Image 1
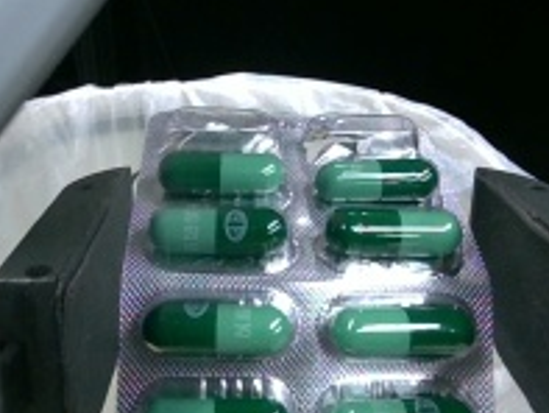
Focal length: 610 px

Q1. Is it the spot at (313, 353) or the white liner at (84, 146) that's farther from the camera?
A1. The white liner at (84, 146)

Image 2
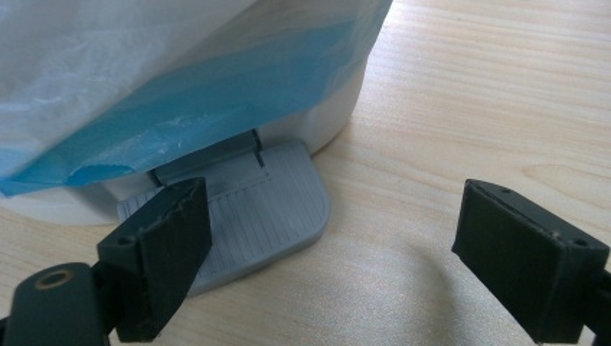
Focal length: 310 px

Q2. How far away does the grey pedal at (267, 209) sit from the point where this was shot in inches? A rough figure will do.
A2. Roughly 4 inches

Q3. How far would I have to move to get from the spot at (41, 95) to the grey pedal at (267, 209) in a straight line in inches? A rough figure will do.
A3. Roughly 3 inches

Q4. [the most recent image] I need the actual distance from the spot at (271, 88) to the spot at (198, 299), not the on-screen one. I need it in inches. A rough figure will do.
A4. Roughly 3 inches

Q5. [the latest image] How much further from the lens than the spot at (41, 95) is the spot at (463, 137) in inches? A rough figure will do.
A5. Roughly 3 inches

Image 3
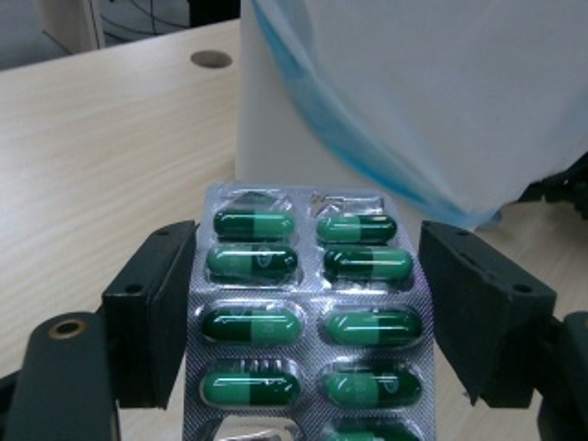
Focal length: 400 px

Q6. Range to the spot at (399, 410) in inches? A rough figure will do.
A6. Roughly 3 inches

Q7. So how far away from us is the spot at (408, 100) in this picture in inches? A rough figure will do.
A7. Roughly 7 inches

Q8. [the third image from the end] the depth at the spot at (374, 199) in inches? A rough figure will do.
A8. Roughly 4 inches

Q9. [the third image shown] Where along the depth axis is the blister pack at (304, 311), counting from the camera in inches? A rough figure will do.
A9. Roughly 4 inches

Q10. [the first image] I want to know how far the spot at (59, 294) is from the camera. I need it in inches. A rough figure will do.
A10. Roughly 3 inches

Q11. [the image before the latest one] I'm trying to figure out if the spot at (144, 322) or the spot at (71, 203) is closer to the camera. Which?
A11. The spot at (144, 322)

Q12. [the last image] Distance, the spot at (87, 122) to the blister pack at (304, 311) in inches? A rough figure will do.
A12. Roughly 13 inches

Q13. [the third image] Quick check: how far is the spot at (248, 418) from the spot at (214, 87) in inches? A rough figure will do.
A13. Roughly 15 inches

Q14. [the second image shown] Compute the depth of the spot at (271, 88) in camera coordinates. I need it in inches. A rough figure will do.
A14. Roughly 4 inches

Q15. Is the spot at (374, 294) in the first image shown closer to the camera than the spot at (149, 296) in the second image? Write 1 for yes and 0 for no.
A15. 0

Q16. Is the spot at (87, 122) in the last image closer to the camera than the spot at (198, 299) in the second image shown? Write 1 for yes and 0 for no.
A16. 0

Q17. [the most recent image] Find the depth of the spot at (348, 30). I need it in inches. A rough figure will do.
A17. Roughly 6 inches

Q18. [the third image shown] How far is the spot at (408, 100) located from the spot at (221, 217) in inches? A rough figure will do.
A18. Roughly 5 inches

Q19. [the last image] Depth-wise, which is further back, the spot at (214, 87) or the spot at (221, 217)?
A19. The spot at (214, 87)

